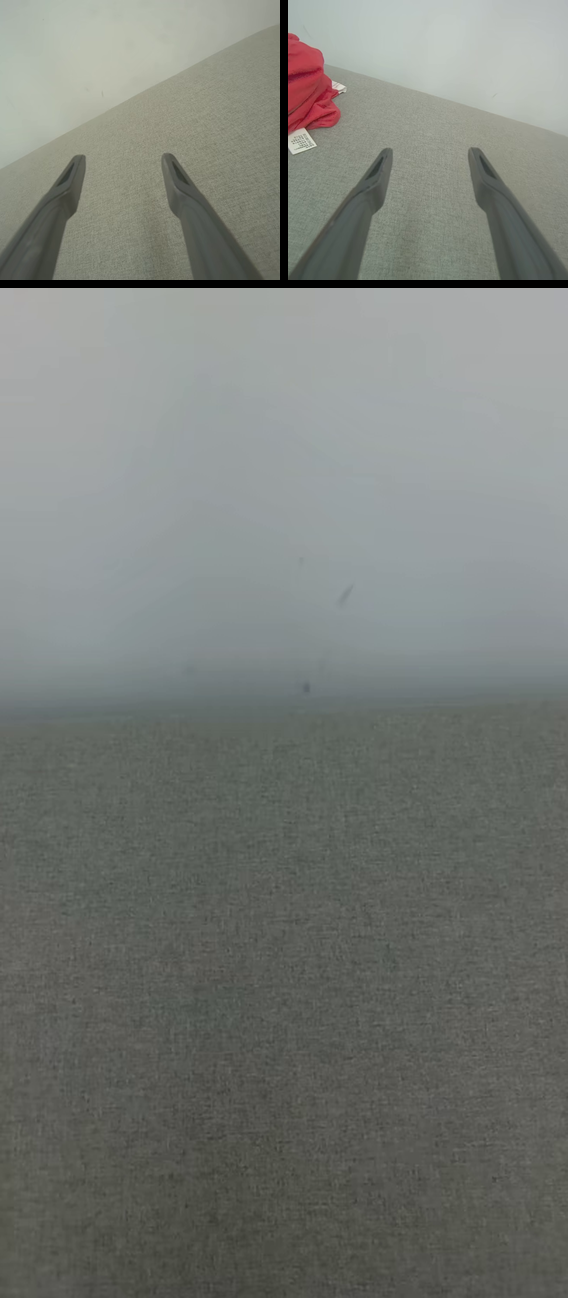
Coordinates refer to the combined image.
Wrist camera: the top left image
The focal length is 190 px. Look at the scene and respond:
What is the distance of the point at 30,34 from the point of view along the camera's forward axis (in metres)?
0.508

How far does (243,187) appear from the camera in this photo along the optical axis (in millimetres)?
165

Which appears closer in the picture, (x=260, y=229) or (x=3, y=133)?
(x=260, y=229)

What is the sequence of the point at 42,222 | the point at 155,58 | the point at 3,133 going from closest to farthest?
the point at 42,222 → the point at 155,58 → the point at 3,133

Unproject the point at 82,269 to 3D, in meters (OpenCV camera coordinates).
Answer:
(-0.055, 0.125, 0.171)

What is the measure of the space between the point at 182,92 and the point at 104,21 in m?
0.326

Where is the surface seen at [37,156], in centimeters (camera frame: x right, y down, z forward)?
(-23.7, 3.7, 42.6)

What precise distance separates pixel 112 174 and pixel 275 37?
37.1 cm

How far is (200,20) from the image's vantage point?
0.517 m

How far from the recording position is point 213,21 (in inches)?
20.48

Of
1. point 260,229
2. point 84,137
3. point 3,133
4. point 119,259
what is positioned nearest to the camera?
point 260,229

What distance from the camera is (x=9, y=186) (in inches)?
14.53

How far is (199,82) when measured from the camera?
335 mm

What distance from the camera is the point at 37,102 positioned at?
60.5 centimetres

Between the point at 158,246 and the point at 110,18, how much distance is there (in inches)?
21.11

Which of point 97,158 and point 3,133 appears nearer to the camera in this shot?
point 97,158

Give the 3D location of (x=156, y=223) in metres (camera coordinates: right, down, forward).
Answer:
(0.016, 0.078, 0.174)

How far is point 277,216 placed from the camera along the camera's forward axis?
140 millimetres

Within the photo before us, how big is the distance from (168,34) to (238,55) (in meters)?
0.242

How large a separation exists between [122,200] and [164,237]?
6.4cm

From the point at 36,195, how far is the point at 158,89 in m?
0.303

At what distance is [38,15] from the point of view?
48.8 centimetres

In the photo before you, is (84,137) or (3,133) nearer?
(84,137)
